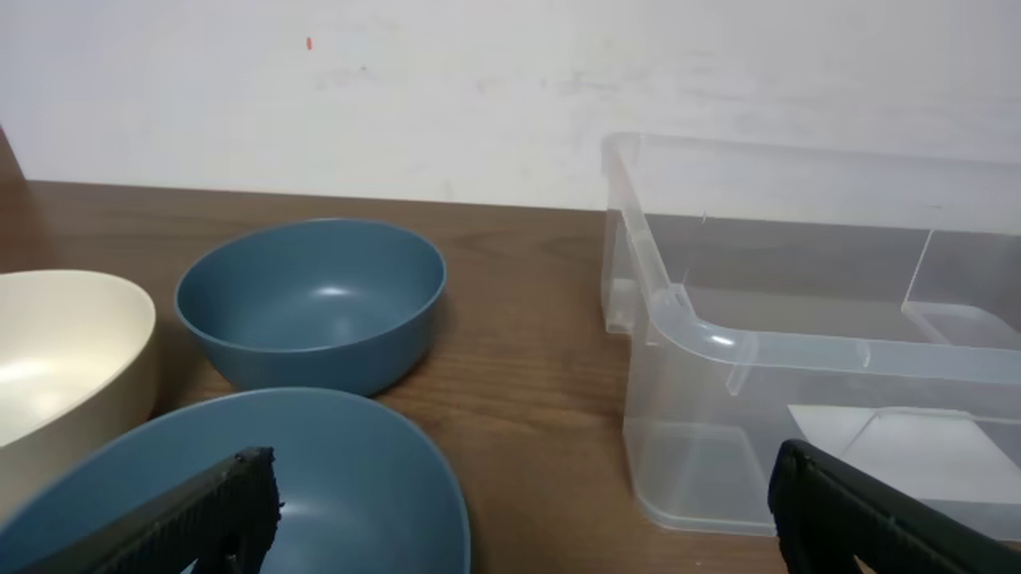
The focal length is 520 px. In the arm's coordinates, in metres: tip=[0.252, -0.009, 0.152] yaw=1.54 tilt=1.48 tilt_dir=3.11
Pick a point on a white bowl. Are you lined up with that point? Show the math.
White bowl: at (75, 313)
Going straight down, the gripper lands: below the image
Offset right in the image ≈ -0.275 m
Offset up in the image ≈ 0.210 m
Image right, in the arm's axes = (cos(yaw), sin(yaw)) = (cos(1.54), sin(1.54)) = (0.031, 1.000)
Image up, in the arm's axes = (-sin(yaw), cos(yaw)) = (-1.000, 0.031)
Move = offset right · image right + offset up · image up = -0.275 · (0.031, 1.000) + 0.210 · (-1.000, 0.031) = (-0.219, -0.268) m
New position = tip + move = (0.252, -0.009) + (-0.219, -0.268) = (0.033, -0.277) m
Length of the move = √((-0.219)² + (-0.268)²) = 0.346 m
Lined up (within 0.02 m)? 0.346 ≥ 0.02, so no
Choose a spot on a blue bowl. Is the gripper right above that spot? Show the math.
Blue bowl: at (307, 302)
Going straight down, the gripper lands: below the image
Offset right in the image ≈ -0.148 m
Offset up in the image ≈ 0.272 m
Image right, in the arm's axes = (cos(yaw), sin(yaw)) = (cos(1.54), sin(1.54)) = (0.031, 1.000)
Image up, in the arm's axes = (-sin(yaw), cos(yaw)) = (-1.000, 0.031)
Move = offset right · image right + offset up · image up = -0.148 · (0.031, 1.000) + 0.272 · (-1.000, 0.031) = (-0.277, -0.140) m
New position = tip + move = (0.252, -0.009) + (-0.277, -0.140) = (-0.025, -0.149) m
Length of the move = √((-0.277)² + (-0.140)²) = 0.310 m
Lined up (within 0.02 m)? 0.310 ≥ 0.02, so no
